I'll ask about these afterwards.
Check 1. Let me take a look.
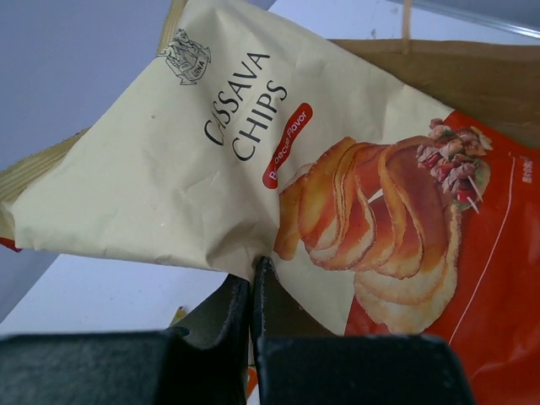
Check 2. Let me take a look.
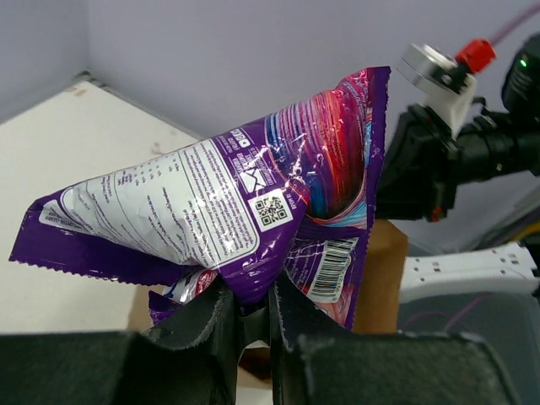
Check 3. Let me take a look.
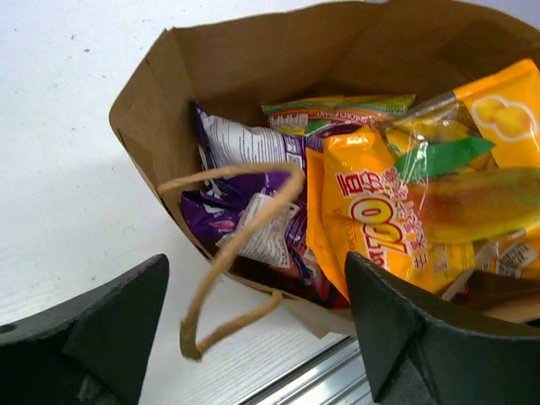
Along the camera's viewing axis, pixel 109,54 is 45 cm out.
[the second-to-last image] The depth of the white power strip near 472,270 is 48 cm.
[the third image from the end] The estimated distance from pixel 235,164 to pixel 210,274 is 41 cm.
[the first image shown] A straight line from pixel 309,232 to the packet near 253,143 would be 5 cm long.
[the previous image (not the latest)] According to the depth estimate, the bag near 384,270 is 35 cm from the camera.
